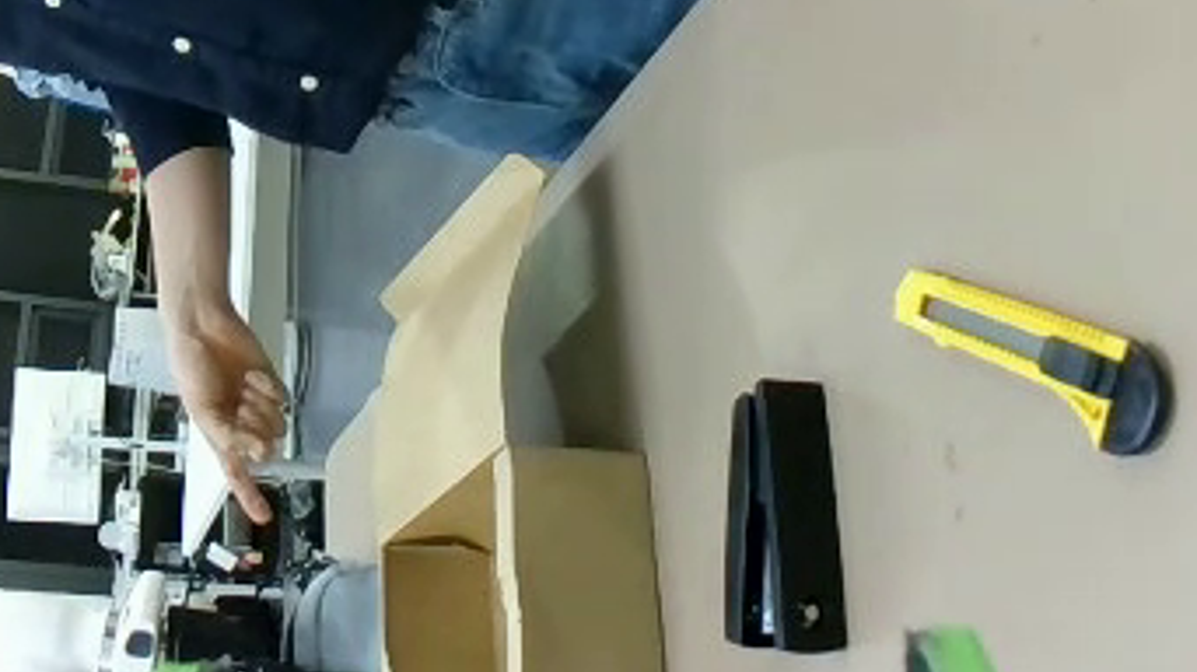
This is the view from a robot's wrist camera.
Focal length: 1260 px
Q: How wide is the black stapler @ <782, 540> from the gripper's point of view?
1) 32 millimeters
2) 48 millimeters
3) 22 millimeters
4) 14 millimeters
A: 2) 48 millimeters
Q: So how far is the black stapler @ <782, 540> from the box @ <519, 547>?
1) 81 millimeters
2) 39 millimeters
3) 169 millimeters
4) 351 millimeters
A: 3) 169 millimeters
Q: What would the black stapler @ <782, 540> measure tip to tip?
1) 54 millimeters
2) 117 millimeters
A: 2) 117 millimeters
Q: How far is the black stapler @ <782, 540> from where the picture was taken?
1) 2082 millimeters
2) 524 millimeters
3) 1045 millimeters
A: 2) 524 millimeters
